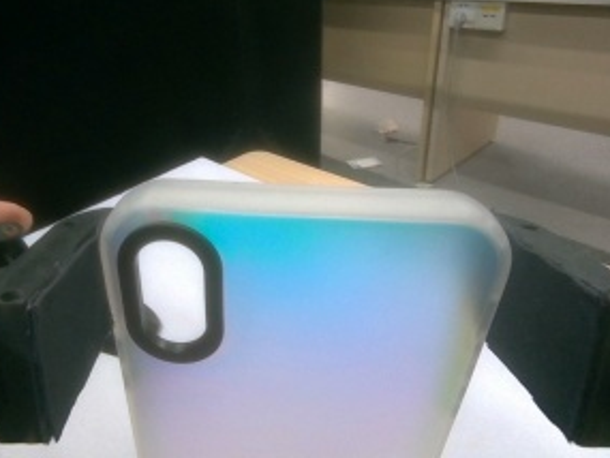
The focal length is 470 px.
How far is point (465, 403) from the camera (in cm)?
27.6
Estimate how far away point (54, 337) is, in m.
0.074
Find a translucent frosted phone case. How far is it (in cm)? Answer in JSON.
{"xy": [352, 281], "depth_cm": 7.8}
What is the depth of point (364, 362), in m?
0.086
